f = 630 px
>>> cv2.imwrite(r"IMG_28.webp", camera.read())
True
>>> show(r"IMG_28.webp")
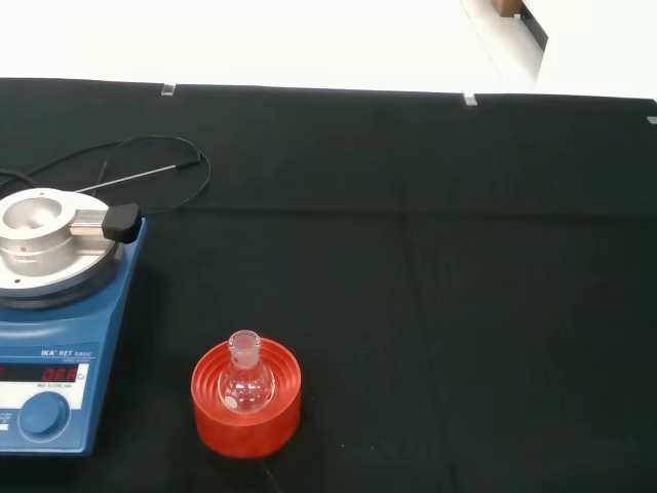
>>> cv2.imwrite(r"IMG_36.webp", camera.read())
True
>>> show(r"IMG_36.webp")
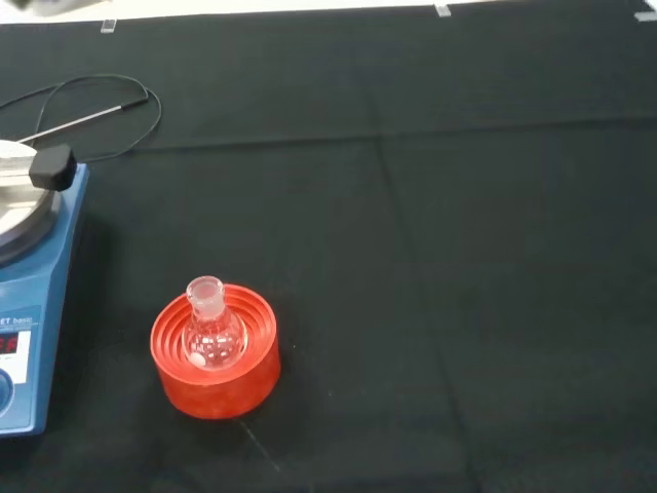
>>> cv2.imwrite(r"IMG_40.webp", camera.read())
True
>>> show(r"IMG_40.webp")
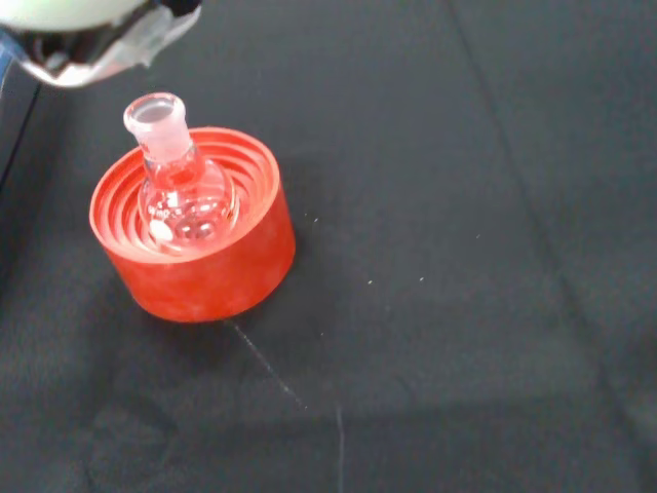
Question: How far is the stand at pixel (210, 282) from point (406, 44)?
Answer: 25.4 centimetres.

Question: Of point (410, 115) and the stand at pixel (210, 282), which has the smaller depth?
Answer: The stand at pixel (210, 282).

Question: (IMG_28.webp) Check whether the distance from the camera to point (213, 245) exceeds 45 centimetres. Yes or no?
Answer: Yes.

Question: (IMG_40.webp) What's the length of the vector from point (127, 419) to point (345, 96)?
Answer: 25.0 centimetres.

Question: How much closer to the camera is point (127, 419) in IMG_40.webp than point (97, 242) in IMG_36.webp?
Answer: 31.9 centimetres.

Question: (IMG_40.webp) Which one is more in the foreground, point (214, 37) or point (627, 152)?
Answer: Point (627, 152).

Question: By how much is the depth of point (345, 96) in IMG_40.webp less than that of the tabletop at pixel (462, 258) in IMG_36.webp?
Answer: 17.0 centimetres.

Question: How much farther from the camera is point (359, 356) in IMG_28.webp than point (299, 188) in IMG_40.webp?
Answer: 25.7 centimetres.

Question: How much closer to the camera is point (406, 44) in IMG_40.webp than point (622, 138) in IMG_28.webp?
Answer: 53.7 centimetres.

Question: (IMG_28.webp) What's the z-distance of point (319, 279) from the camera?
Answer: 70.7 centimetres.

